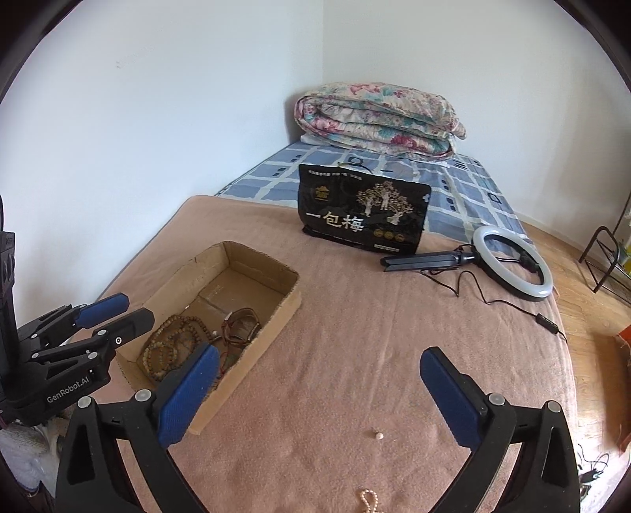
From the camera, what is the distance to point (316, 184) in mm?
420

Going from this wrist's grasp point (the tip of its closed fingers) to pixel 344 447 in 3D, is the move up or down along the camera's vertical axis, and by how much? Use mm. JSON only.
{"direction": "down", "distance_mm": 162}

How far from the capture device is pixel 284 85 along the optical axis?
2.671ft

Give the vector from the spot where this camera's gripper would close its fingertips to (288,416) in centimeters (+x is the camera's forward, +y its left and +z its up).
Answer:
(12.3, 3.5, -13.3)

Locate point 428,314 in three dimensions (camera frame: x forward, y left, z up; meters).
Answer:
(0.359, -0.179, -0.065)

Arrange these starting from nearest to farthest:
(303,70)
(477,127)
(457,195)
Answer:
(457,195) → (303,70) → (477,127)

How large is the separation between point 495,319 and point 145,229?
0.766 meters

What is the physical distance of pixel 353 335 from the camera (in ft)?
1.098

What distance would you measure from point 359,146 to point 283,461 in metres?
1.096

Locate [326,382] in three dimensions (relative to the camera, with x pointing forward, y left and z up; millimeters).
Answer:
(285, -12, -136)

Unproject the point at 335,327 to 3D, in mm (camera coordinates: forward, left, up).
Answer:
(343, -25, -77)

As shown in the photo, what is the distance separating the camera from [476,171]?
0.953 meters

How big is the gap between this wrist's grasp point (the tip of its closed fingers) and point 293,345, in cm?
20.5

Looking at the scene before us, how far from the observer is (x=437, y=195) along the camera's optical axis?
69.1cm

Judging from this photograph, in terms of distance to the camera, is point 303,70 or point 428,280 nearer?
point 428,280

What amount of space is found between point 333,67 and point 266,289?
1.440 meters

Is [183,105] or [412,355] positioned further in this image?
[183,105]

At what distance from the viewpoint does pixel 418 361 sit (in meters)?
0.302

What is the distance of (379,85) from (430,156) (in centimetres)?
38.4

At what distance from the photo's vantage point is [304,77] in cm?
93.7

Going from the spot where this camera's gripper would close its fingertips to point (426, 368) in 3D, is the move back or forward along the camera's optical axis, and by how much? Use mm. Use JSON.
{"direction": "back", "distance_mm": 31}

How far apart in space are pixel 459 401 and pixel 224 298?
0.360 meters

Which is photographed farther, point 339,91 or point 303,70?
point 303,70

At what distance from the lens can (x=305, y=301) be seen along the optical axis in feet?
1.236

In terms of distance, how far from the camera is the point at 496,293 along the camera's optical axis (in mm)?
385

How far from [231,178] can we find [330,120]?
515mm

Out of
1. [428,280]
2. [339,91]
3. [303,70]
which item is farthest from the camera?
[303,70]
